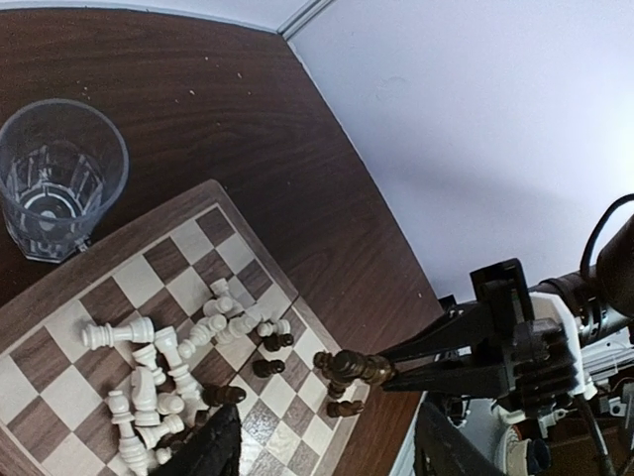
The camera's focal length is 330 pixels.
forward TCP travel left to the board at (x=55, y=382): 3 cm
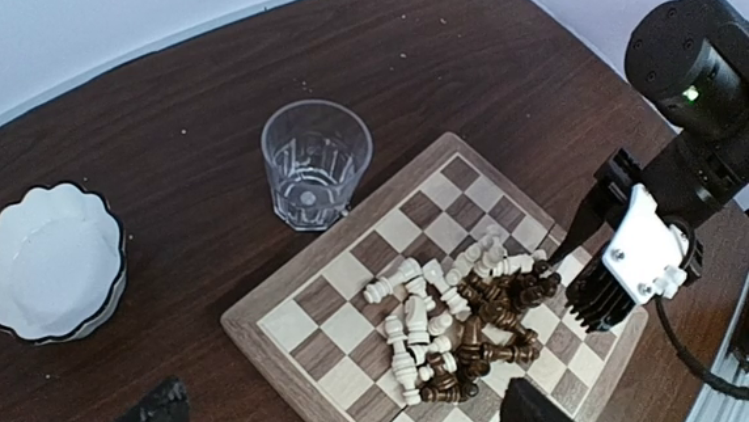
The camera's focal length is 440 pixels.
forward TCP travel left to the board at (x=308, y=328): 18 cm
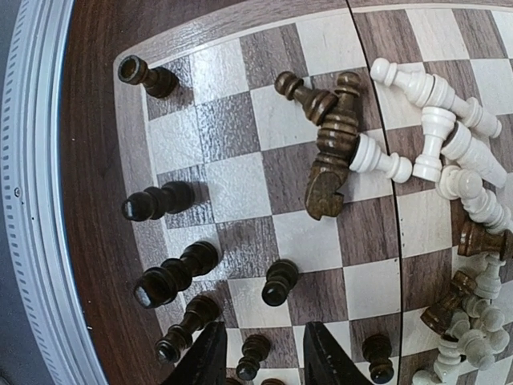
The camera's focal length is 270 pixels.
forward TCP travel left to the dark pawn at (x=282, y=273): 3 cm
